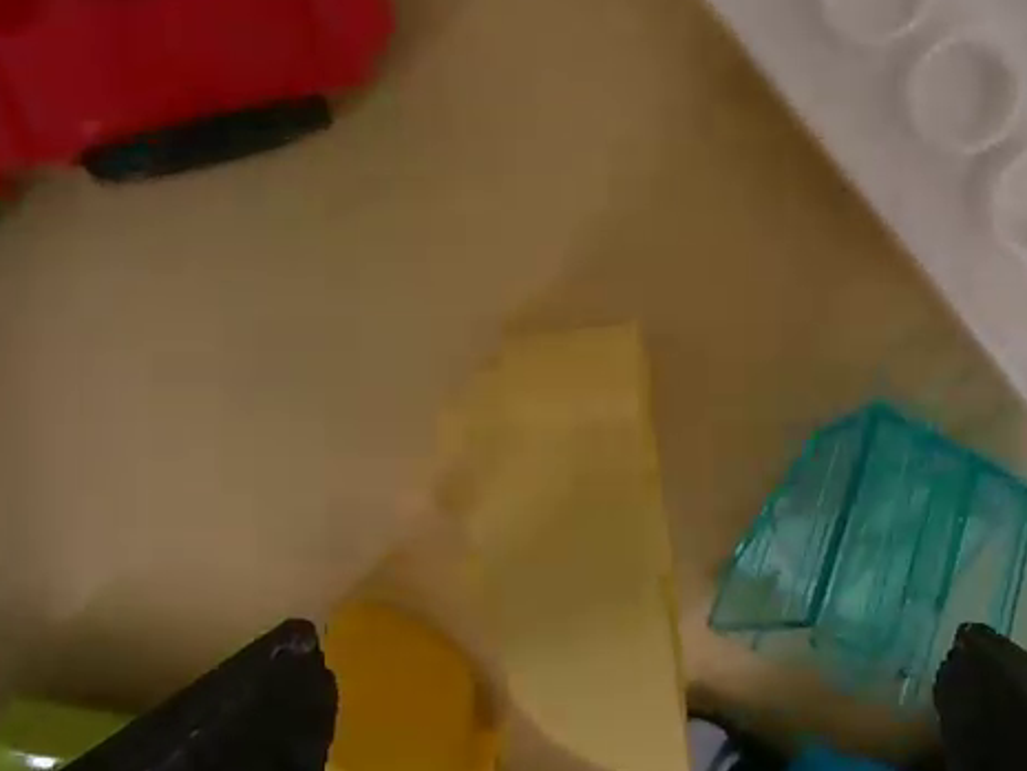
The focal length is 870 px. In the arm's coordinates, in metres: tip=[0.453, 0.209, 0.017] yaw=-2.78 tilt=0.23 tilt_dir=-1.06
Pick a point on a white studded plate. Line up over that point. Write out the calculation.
White studded plate: pixel (961, 98)
Where the gripper would land: (631, 657)
Offset right in the picture ≈ 0.039 m
Offset up in the picture ≈ 0.062 m
Picture right, in the arm's axes = (cos(yaw), sin(yaw)) = (cos(-2.78), sin(-2.78)) = (-0.935, -0.354)
Picture up, in the arm's axes = (-sin(yaw), cos(yaw)) = (0.354, -0.935)
Move = offset right × picture right + offset up × picture up = 0.039 × (-0.935, -0.354) + 0.062 × (0.354, -0.935) = (-0.015, -0.072) m
New position = tip + move = (0.453, 0.209) + (-0.015, -0.072) = (0.438, 0.137) m
Distance to move = √((-0.015)² + (-0.072)²) = 0.074 m
Lined up before moving (within 0.02 m)? 0.074 ≥ 0.02, so no
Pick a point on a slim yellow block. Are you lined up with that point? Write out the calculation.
Slim yellow block: pixel (575, 562)
Where the gripper would land: (631, 657)
Offset right in the picture ≈ -0.006 m
Offset up in the picture ≈ 0.012 m
Picture right, in the arm's axes = (cos(yaw), sin(yaw)) = (cos(-2.78), sin(-2.78)) = (-0.935, -0.354)
Picture up, in the arm's axes = (-sin(yaw), cos(yaw)) = (0.354, -0.935)
Move = offset right × picture right + offset up × picture up = -0.006 × (-0.935, -0.354) + 0.012 × (0.354, -0.935) = (0.010, -0.009) m
New position = tip + move = (0.453, 0.209) + (0.010, -0.009) = (0.463, 0.200) m
Distance to move = √(0.010² + (-0.009)²) = 0.013 m
Lined up (within 0.02 m)? 0.013 < 0.02, so yes
